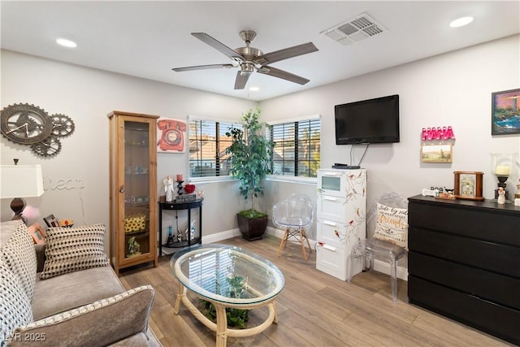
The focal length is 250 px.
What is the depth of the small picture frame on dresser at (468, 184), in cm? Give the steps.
Edge pixels: (453, 185), (483, 185)
Physical span ≈ 28.8 cm
Span in the image = 483 − 453 = 30 px
Depth = focal length × physical span / span in the image = 250 × 28.8 / 30 = 240.0 cm
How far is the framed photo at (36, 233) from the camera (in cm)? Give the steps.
Edge pixels: (33, 223), (41, 243)
Physical span ≈ 22.6 cm
Span in the image = √((41 − 33)² + (243 − 223)²) = 22 px
Depth = focal length × physical span / span in the image = 250 × 22.6 / 22 = 256.8 cm
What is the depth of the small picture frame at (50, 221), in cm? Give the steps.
Edge pixels: (51, 214), (57, 227)
Physical span ≈ 16.2 cm
Span in the image = √((57 − 51)² + (227 − 214)²) = 14 px
Depth = focal length × physical span / span in the image = 250 × 16.2 / 14 = 289.3 cm
